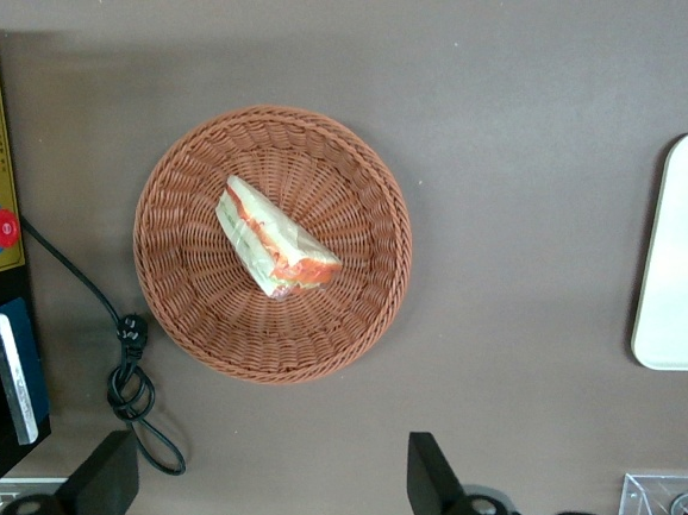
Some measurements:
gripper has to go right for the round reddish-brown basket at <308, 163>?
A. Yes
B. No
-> A.
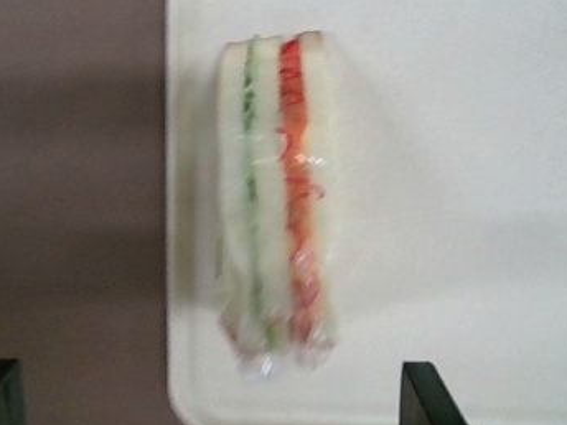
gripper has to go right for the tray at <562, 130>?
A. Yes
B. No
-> A.
